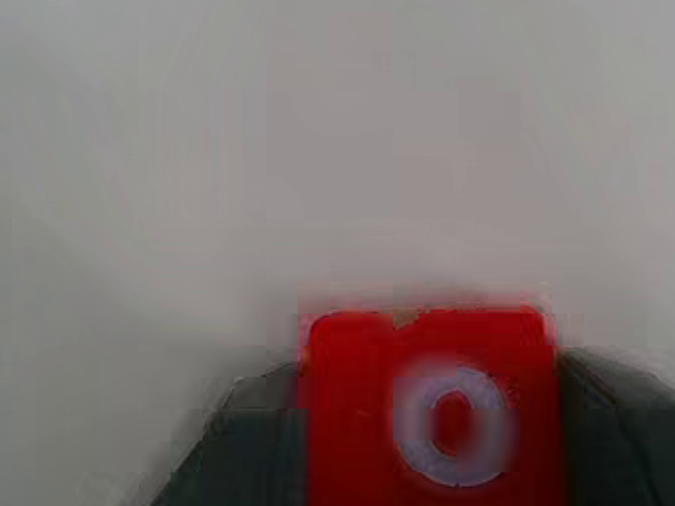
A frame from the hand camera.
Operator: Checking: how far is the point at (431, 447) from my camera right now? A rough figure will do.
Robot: approx. 9 centimetres
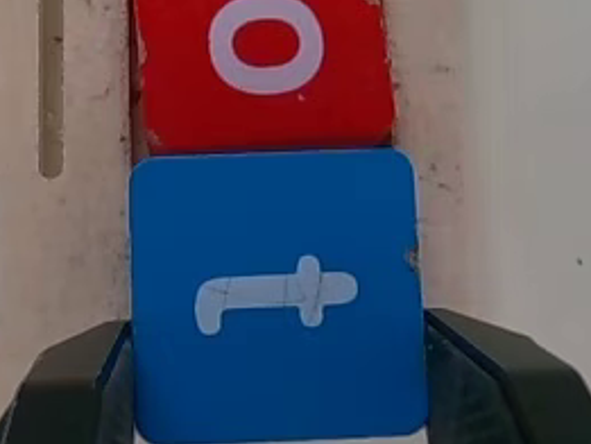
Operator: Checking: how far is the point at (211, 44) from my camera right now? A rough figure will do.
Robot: approx. 11 centimetres
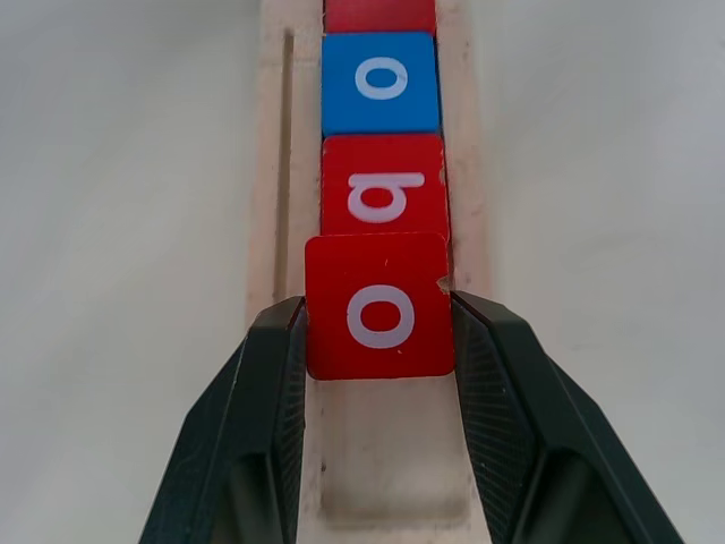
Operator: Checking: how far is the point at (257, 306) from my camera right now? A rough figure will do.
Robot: approx. 12 centimetres
